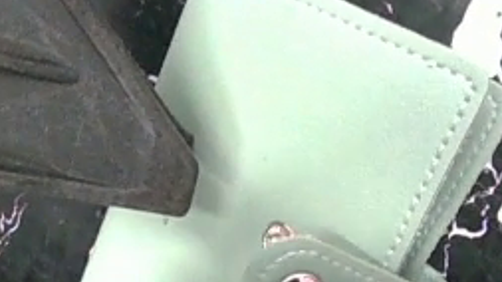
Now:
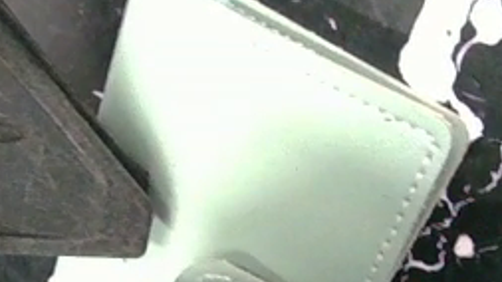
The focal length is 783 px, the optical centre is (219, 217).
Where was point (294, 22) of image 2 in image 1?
[353, 5]
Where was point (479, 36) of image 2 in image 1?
out of view
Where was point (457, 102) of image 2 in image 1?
out of view
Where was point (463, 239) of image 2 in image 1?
out of view
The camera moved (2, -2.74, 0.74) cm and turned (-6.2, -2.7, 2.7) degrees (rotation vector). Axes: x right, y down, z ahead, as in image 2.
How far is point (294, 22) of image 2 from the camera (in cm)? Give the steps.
In image 1: (353, 5)
Lens distortion: small
With the camera's turn undone = (353, 5) rotated by (6.2, 2.7, -2.7) degrees = (384, -99)
Parallax in y = -99 - 22 = -121 px
Pixels from centre = -99 - 217 = -316 px
Depth = (focal length * move down - pixels from centre * move ahead) / parallax = (783 * (-2.74) - (-316) * 0.74) / (-121) = (-2145.42 - (-233.84)) / (-121) = -1911.58 / (-121) = 15.8 cm
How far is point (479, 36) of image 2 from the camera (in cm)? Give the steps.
In image 1: out of view, so can't triangulate
Depth ~ 14.0 cm
